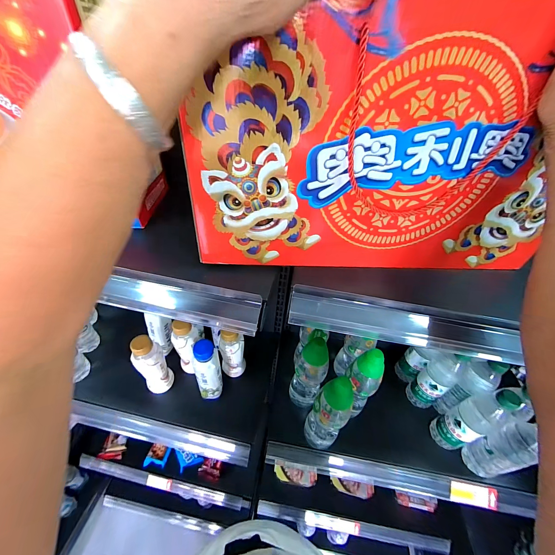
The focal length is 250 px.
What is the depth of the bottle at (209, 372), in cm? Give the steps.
Opposite edges: (202, 338), (212, 399)
Physical span ≈ 13.7 cm
Span in the image = sqrt((212 - 202)^2 + (399 - 338)^2) = 62 px
Depth = focal length * physical span / span in the image = 250 * 13.7 / 62 = 55.2 cm
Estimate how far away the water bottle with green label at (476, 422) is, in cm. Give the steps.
Opposite edges: (435, 441), (520, 389)
Physical span ≈ 21.3 cm
Span in the image = sqrt((520 - 435)^2 + (441 - 389)^2) = 100 px
Depth = focal length * physical span / span in the image = 250 * 21.3 / 100 = 53.2 cm
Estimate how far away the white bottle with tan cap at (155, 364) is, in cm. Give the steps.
Opposite edges: (136, 336), (165, 392)
Physical span ≈ 14.3 cm
Span in the image = sqrt((165 - 136)^2 + (392 - 336)^2) = 63 px
Depth = focal length * physical span / span in the image = 250 * 14.3 / 63 = 56.7 cm
